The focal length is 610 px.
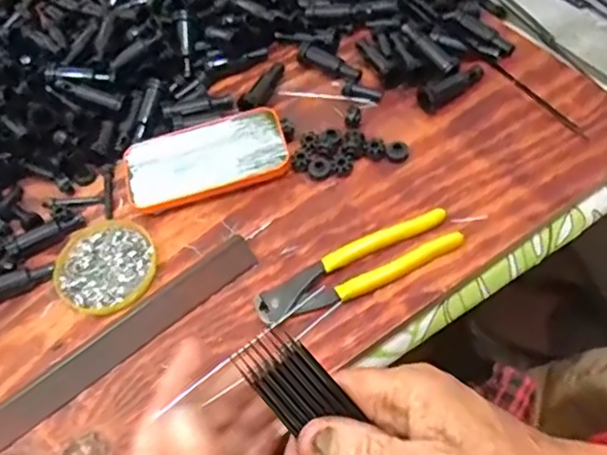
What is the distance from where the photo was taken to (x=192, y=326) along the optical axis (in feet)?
1.58

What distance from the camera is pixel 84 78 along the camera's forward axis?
1.935 feet

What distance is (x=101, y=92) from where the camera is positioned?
0.59 meters

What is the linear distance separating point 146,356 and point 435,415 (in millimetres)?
274

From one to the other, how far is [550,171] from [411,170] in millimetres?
114

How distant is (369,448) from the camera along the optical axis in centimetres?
26.2

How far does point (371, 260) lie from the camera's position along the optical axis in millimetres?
482

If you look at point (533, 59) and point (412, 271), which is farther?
point (533, 59)

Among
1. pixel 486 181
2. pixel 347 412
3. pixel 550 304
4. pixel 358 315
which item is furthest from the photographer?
pixel 550 304

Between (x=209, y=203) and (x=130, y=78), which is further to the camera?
(x=130, y=78)

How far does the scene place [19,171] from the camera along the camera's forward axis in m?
0.58

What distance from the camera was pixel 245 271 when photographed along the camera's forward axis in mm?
504

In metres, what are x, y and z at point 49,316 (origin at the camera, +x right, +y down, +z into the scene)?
(-0.208, 0.072, 0.503)

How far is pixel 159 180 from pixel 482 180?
27.9 cm

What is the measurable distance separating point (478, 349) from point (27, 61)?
932mm

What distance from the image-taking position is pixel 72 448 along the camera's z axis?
0.44m

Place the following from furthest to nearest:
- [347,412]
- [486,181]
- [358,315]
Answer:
[486,181] > [358,315] > [347,412]

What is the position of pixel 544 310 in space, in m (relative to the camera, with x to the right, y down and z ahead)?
(0.450, 0.155, 1.148)

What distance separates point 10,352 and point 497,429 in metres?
0.39

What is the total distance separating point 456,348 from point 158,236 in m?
0.82

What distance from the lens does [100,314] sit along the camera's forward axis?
19.44 inches

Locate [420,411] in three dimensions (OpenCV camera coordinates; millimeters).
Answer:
(51, 80, 268)

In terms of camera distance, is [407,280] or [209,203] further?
[209,203]
